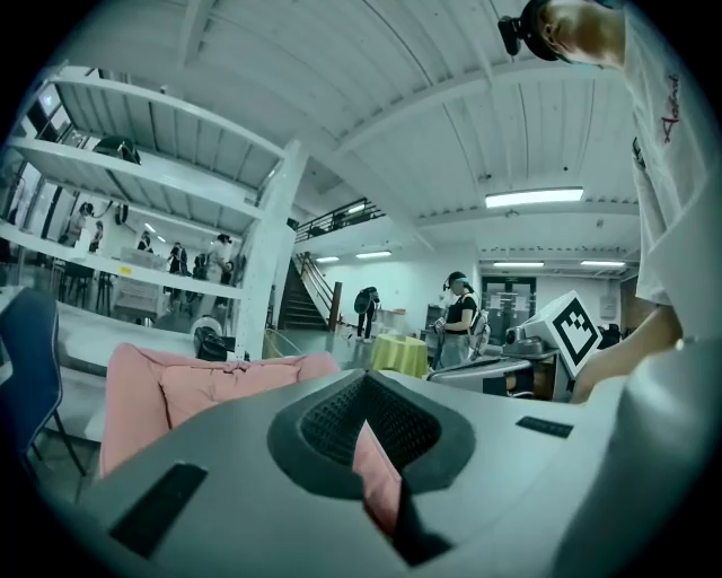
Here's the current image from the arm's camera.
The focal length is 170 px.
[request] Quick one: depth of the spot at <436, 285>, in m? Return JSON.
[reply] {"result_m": 3.78}
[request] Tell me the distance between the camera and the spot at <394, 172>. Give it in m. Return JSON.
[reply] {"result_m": 2.09}
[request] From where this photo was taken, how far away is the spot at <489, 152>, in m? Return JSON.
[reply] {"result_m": 1.36}
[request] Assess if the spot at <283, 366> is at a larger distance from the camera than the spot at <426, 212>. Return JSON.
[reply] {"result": false}
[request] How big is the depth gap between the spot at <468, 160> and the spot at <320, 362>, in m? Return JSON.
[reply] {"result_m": 1.01}
